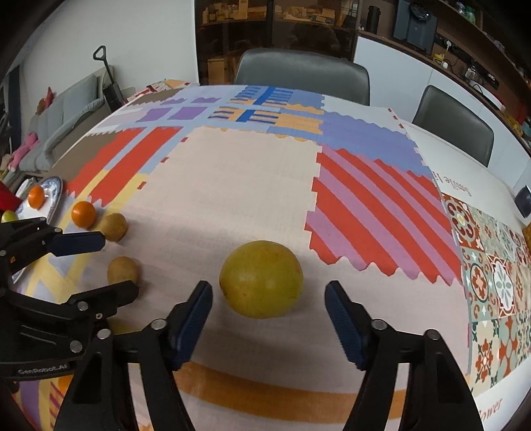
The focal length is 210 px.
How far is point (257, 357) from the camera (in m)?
0.113
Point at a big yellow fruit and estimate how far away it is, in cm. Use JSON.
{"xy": [261, 277], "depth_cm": 9.9}
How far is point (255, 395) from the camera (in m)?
0.097
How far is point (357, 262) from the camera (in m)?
0.155
